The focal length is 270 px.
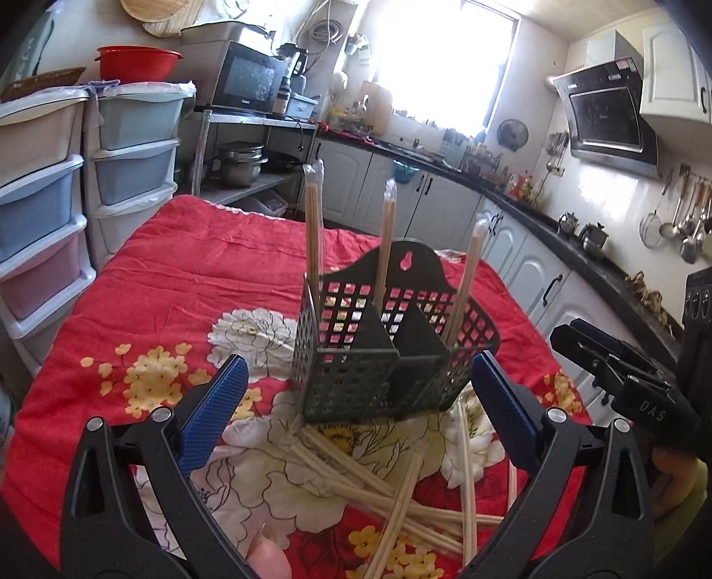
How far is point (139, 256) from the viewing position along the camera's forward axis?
0.32m

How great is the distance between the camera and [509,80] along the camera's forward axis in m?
1.66

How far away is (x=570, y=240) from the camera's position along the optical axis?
1118 millimetres

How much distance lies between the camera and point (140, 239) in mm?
358

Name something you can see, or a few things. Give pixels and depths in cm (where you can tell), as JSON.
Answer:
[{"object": "red flowered tablecloth", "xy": [200, 285], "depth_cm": 32.5}, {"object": "dark perforated plastic utensil basket", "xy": [382, 348]}]

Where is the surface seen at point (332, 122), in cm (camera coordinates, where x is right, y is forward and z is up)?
(-19.3, 204.3, 137.0)

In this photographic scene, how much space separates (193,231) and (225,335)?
26.5 centimetres

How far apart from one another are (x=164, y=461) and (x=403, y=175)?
186.8 cm

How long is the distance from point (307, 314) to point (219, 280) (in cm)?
21.8

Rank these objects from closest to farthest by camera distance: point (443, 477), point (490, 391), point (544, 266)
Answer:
1. point (490, 391)
2. point (443, 477)
3. point (544, 266)

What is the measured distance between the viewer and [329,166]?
71.78 inches

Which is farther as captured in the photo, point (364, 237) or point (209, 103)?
point (209, 103)

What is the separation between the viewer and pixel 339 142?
172.7cm

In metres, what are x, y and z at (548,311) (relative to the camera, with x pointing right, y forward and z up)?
(0.648, 0.751, -0.090)

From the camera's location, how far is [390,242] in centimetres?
21.6

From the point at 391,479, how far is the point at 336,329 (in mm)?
154

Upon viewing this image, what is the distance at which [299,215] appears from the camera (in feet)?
6.59

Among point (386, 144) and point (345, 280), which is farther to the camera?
point (386, 144)
